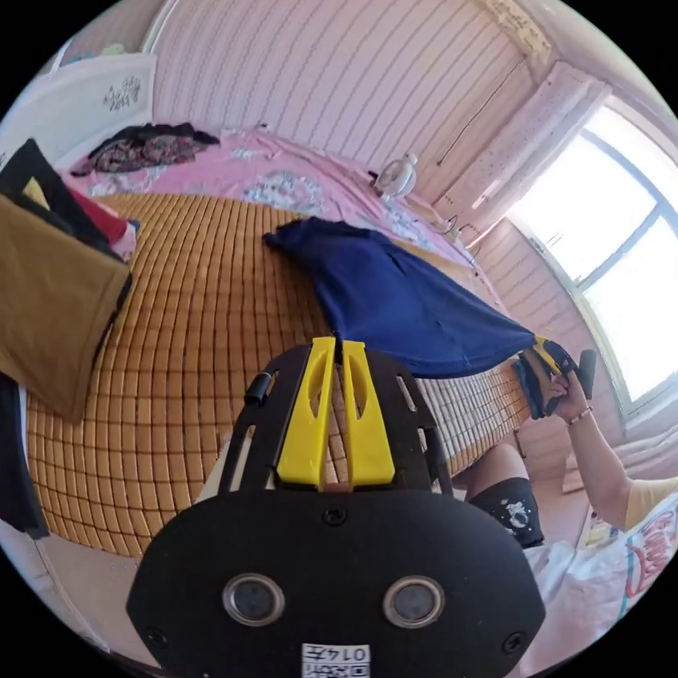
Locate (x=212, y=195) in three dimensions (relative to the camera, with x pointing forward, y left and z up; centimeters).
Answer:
(53.9, 38.1, 42.8)

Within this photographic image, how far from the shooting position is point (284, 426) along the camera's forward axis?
7.3 centimetres

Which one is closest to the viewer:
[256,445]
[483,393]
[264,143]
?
[256,445]

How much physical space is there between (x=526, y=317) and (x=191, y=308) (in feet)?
6.415

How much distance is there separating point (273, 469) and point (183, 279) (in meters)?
0.440

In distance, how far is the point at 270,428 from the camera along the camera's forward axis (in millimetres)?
73

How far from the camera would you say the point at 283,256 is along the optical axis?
0.514m

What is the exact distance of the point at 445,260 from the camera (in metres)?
1.002

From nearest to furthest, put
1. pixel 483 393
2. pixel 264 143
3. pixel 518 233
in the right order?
pixel 483 393 → pixel 264 143 → pixel 518 233

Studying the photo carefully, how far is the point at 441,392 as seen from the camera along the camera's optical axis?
0.502 m

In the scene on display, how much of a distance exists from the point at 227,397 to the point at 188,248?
1.101 ft

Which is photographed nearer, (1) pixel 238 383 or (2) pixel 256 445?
(2) pixel 256 445

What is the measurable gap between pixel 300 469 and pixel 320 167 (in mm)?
1378

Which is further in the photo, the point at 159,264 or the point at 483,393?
the point at 483,393

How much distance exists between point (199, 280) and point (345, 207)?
26.91 inches

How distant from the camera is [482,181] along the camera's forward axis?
1.467 meters

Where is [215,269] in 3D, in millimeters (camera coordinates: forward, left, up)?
(406, 250, 139)

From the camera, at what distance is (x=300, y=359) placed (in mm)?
103

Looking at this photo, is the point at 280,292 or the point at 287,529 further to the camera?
the point at 280,292

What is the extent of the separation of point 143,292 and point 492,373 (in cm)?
96.6

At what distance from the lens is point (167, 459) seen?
222 millimetres

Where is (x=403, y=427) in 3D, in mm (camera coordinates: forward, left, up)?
(74, -23, -31)

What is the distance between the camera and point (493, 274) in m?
1.570
